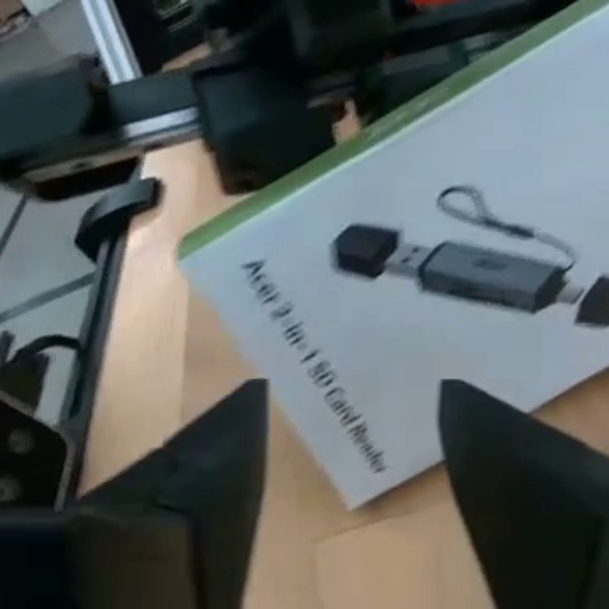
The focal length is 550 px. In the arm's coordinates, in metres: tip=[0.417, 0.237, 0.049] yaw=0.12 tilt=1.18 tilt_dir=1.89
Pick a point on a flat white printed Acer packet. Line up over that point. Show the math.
Flat white printed Acer packet: at (499, 254)
Going straight down, the gripper lands at: (432, 514)
Error right in the picture: about 0.036 m
Error up in the picture: about 0.029 m
Picture right, in the arm's axes = (cos(yaw), sin(yaw)) = (cos(0.12), sin(0.12)) = (0.993, 0.120)
Picture up, in the arm's axes = (-sin(yaw), cos(yaw)) = (-0.120, 0.993)
Move = error right * picture right + error up * picture up = 0.036 * (0.993, 0.120) + 0.029 * (-0.120, 0.993) = (0.032, 0.033) m
New position = tip + move = (0.417, 0.237) + (0.032, 0.033) = (0.449, 0.270) m
Length of the move = sqrt(0.032^2 + 0.033^2) = 0.046 m
Lined up already (within 0.02 m)? 0.046 >= 0.02, so no
